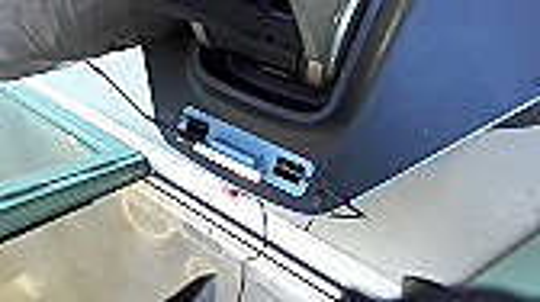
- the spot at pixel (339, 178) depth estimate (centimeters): 36.9
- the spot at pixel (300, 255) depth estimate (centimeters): 76.1
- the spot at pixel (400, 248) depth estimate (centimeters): 63.8
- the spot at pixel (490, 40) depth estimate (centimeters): 29.4
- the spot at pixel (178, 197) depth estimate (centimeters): 92.8
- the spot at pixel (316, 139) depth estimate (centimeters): 36.9
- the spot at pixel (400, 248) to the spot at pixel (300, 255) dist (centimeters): 24.8
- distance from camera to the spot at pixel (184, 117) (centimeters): 43.9
